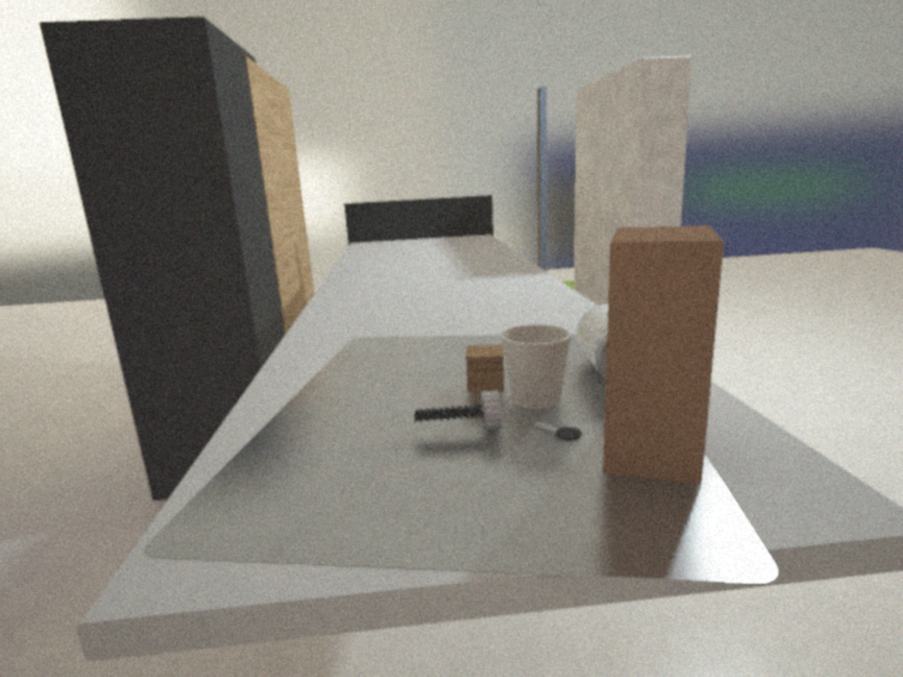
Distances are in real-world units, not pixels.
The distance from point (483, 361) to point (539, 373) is 0.084 meters.
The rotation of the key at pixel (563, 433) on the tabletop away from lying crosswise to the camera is 32 deg.
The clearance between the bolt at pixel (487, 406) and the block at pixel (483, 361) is 0.076 meters.
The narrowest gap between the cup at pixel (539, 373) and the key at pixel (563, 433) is 0.038 meters.
